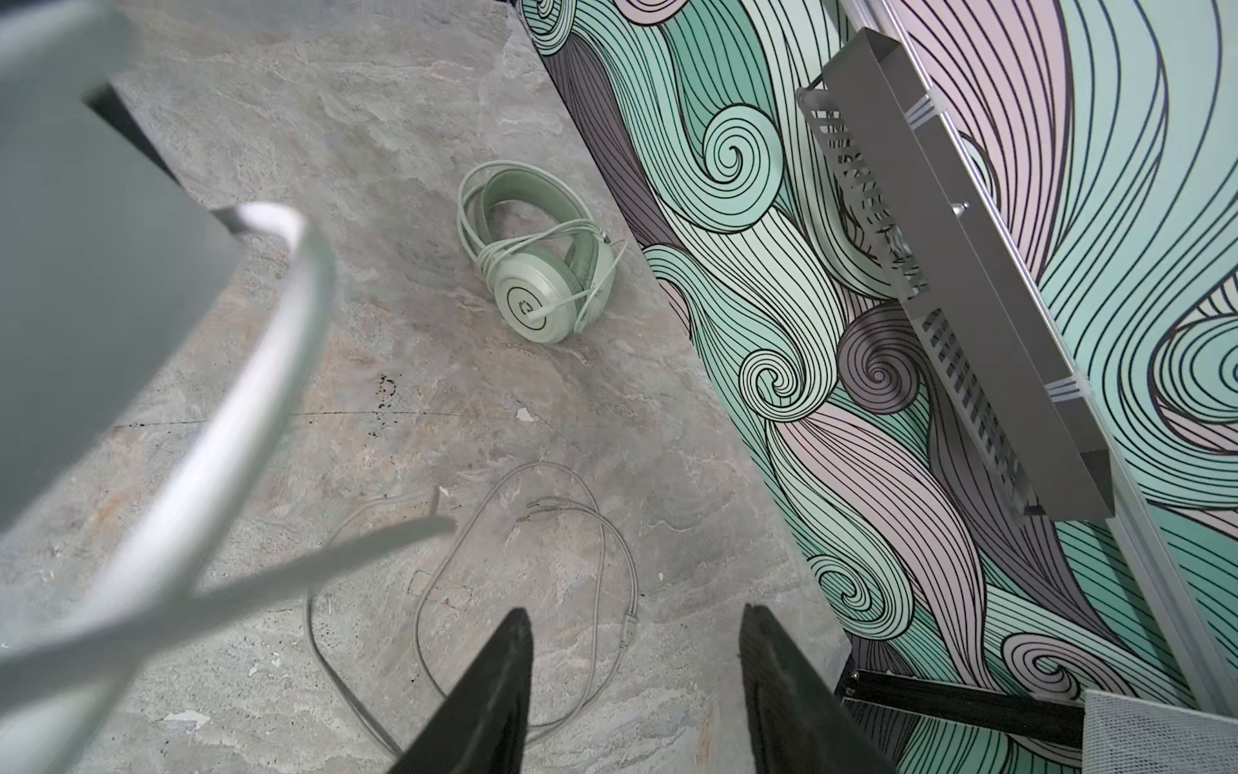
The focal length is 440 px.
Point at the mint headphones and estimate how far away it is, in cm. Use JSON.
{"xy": [552, 291], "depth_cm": 45.3}
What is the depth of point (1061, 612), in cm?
50.7
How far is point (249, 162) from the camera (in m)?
0.41
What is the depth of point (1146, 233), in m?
0.37
